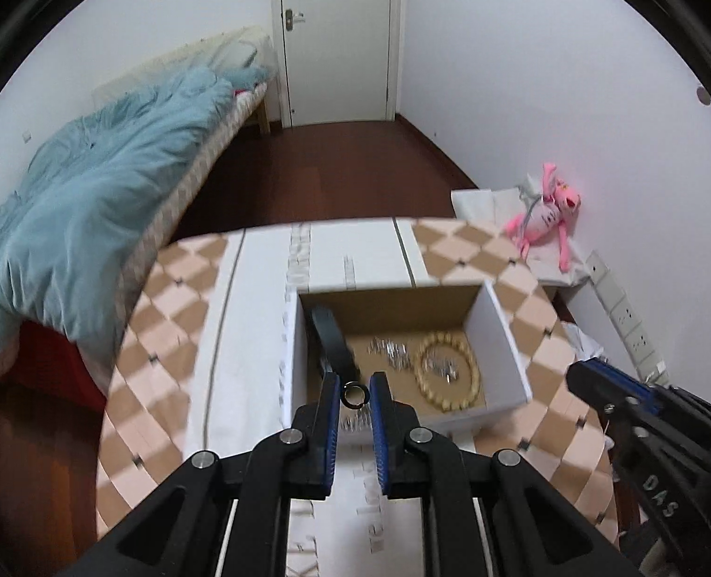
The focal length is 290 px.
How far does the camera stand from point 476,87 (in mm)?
1016

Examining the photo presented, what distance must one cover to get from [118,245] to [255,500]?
0.46m

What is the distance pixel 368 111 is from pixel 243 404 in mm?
2454

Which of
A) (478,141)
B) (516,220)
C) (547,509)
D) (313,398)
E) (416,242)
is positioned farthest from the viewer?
(478,141)

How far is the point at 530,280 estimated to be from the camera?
353 mm

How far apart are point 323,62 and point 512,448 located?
2434mm

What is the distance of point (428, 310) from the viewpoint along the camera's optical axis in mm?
278

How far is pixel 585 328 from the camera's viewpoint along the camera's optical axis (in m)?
0.69

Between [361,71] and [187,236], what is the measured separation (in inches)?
71.16

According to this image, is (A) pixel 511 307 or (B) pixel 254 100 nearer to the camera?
(A) pixel 511 307

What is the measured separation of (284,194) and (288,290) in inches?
43.79

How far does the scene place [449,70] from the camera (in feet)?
3.86

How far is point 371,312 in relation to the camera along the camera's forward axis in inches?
10.78

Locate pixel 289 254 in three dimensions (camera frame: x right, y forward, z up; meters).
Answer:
(-0.088, 0.379, 0.046)

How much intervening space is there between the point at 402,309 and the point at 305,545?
0.771 feet

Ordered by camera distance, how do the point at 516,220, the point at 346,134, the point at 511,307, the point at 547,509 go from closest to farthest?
the point at 547,509
the point at 511,307
the point at 516,220
the point at 346,134

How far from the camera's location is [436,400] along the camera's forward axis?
243mm

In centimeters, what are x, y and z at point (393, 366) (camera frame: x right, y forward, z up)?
(3.8, 27.3, -7.6)

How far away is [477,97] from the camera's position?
3.394ft

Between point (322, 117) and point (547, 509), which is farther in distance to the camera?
point (322, 117)

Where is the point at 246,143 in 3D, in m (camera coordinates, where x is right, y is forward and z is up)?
(-0.816, 1.865, 1.109)

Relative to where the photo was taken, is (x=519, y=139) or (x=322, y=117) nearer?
(x=519, y=139)

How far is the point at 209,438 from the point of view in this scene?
8.59 inches
